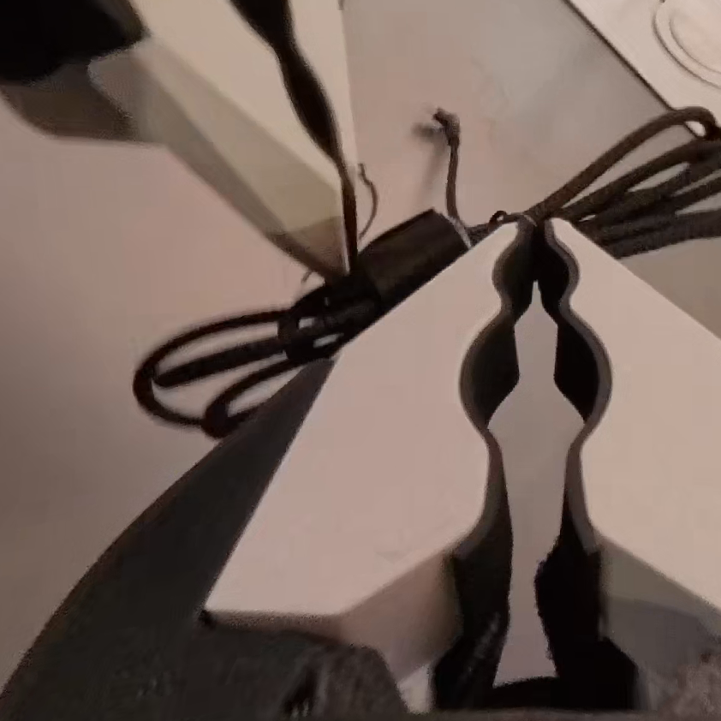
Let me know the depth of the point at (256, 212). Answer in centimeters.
14.1
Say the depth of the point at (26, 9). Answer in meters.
0.117
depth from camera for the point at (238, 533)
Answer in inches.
3.1
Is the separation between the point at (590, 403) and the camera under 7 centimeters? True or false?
False
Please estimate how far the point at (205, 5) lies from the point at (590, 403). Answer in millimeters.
91
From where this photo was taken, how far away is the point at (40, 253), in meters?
0.270
